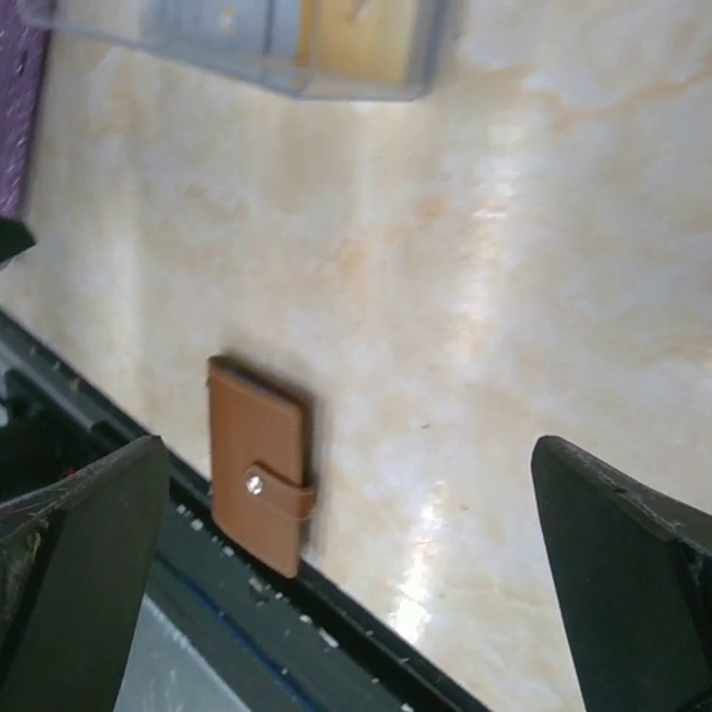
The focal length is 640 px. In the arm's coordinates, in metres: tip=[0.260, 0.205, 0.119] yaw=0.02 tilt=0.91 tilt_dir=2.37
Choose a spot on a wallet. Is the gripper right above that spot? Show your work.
Wallet: pixel (258, 416)
Going straight down, the gripper lands at: (557, 358)
Gap right in the image ≈ -0.153 m
Gap up in the image ≈ -0.056 m
Image right, in the arm's axes = (cos(yaw), sin(yaw)) = (cos(0.02), sin(0.02)) = (1.000, 0.020)
Image up, in the arm's axes = (-sin(yaw), cos(yaw)) = (-0.020, 1.000)
Move = gap right × image right + gap up × image up = -0.153 × (1.000, 0.020) + (-0.056) × (-0.020, 1.000) = (-0.152, -0.059) m
New position = tip + move = (0.260, 0.205) + (-0.152, -0.059) = (0.108, 0.146) m
Distance to move = √((-0.152)² + (-0.059)²) = 0.163 m
Lined up (within 0.02 m)? 0.163 ≥ 0.02, so no
